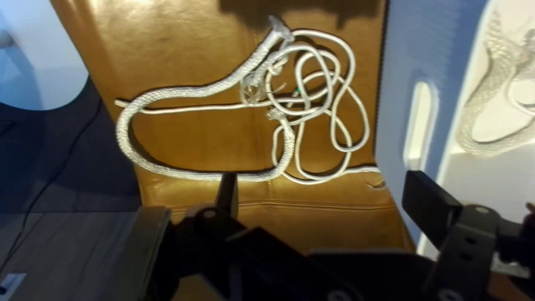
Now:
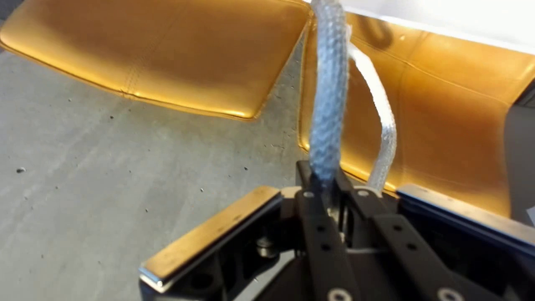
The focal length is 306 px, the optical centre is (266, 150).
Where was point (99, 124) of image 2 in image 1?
out of view
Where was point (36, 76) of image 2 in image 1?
out of view
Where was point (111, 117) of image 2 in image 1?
out of view
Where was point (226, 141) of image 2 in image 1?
out of view
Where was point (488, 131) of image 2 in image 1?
out of view
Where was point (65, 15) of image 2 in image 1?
out of view
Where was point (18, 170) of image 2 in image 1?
out of view
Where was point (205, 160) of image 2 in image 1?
out of view
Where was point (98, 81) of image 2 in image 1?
out of view
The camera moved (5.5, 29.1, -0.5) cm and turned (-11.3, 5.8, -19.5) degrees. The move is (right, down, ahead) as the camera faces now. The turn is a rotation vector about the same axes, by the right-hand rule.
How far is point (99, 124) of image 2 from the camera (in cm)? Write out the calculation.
Same point in image 1: out of view, so can't triangulate
Depth by eye ~ 49.1 cm
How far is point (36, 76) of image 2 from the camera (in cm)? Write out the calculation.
Same point in image 1: out of view, so can't triangulate
Depth by eye ~ 51.6 cm
